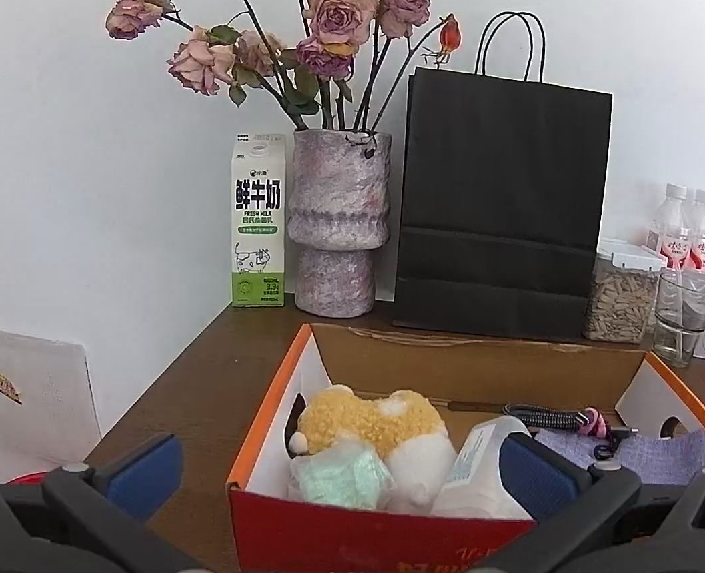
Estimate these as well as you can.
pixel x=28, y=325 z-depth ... 87.0 centimeters
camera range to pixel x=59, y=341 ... 86.8 centimeters
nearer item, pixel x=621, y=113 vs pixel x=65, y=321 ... pixel x=621, y=113
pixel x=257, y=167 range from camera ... 63.2 centimeters
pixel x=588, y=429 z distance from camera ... 34.3 centimeters
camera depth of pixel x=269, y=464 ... 27.6 centimeters
